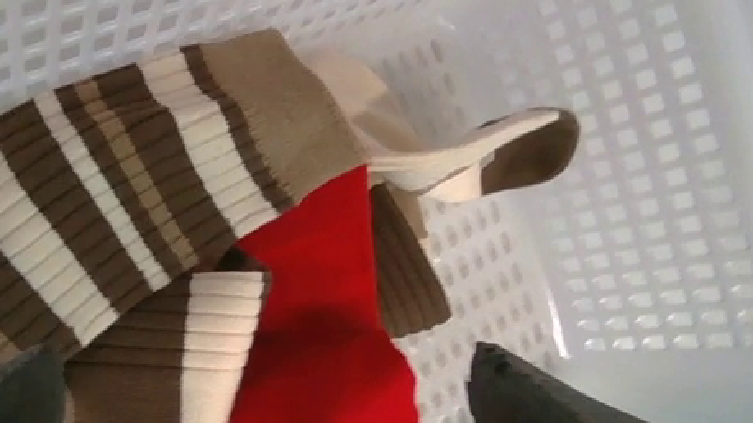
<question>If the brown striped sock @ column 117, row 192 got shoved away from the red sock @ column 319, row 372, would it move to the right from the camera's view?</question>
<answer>no</answer>
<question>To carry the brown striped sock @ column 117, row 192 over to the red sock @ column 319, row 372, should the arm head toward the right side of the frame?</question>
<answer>yes</answer>
